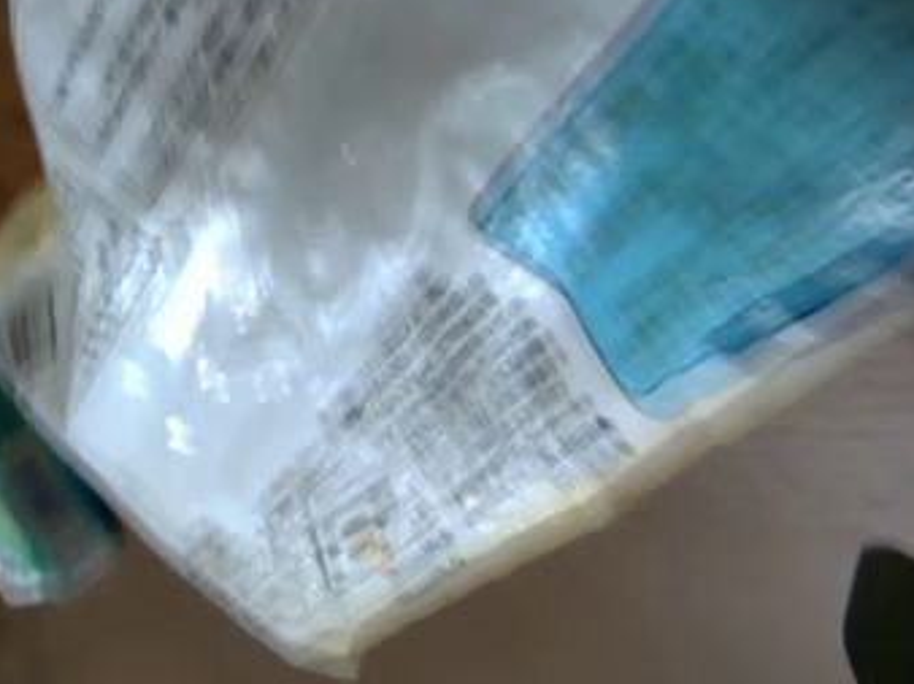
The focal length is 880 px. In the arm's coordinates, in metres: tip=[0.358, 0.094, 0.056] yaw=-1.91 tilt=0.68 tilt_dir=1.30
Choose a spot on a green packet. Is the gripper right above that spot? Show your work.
Green packet: at (41, 525)
Where the gripper would land: (643, 386)
Error right in the picture ≈ -0.176 m
Error up in the picture ≈ -0.110 m
Picture right, in the arm's axes = (cos(yaw), sin(yaw)) = (cos(-1.91), sin(-1.91)) = (-0.333, -0.943)
Picture up, in the arm's axes = (-sin(yaw), cos(yaw)) = (0.943, -0.333)
Move = error right · picture right + error up · picture up = -0.176 · (-0.333, -0.943) + (-0.110) · (0.943, -0.333) = (-0.045, 0.203) m
Goal = tip + move = (0.358, 0.094) + (-0.045, 0.203) = (0.313, 0.297) m
Distance to move = √((-0.045)² + 0.203²) = 0.208 m
Lined up (within 0.02 m)? 0.208 ≥ 0.02, so no
